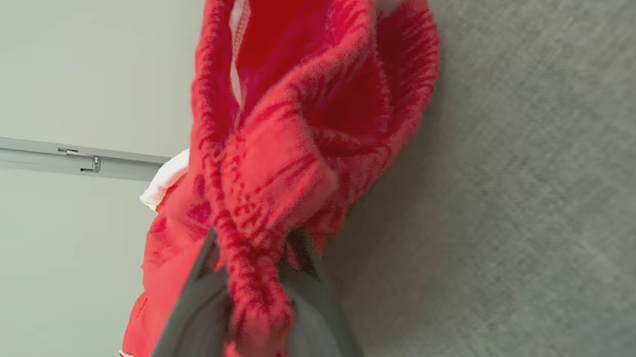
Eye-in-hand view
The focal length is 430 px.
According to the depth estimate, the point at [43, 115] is 643 mm from the camera.
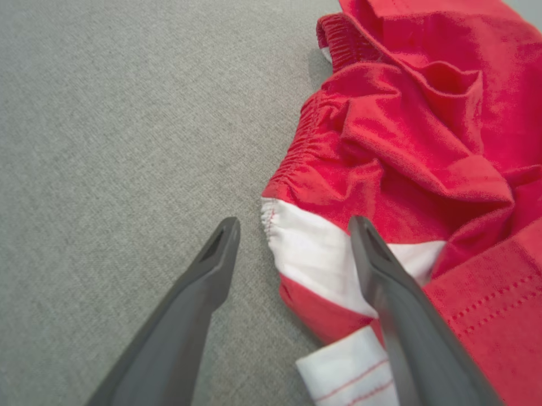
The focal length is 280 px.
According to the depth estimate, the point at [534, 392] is 70 mm from the camera.
